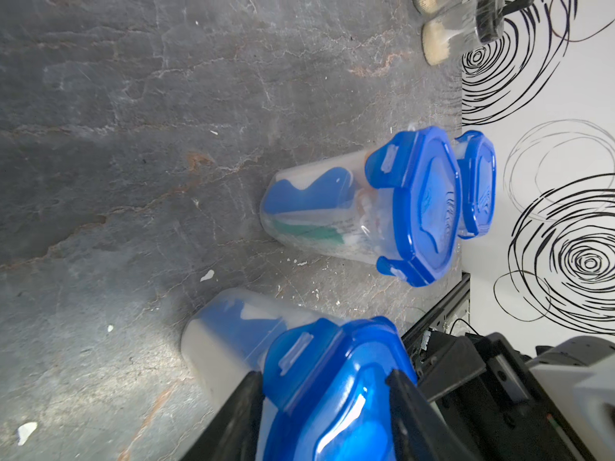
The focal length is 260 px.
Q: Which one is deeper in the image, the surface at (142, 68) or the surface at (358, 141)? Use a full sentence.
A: Of the surface at (358, 141) and the surface at (142, 68), the one farther from the camera is the surface at (358, 141).
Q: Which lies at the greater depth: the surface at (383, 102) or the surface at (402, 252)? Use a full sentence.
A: Of the two, the surface at (383, 102) and the surface at (402, 252), the farther is the surface at (383, 102).
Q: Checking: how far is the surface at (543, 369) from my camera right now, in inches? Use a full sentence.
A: From the look of it, the surface at (543, 369) is 5.5 inches from the camera.
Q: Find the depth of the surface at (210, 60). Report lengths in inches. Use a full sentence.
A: In this image, the depth of the surface at (210, 60) is roughly 8.0 inches.
